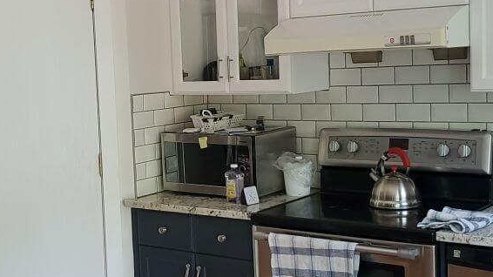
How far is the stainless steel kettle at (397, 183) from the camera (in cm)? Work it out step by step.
Endpoints: (394, 147), (394, 211)
Physical size ≈ 25.6 cm
Size in pixels = 211 - 147 = 64 px
Focal length ≈ 820 px
Distance = focal length * physical size / size in pixels = 820 * 25.6 / 64 = 328.0 cm
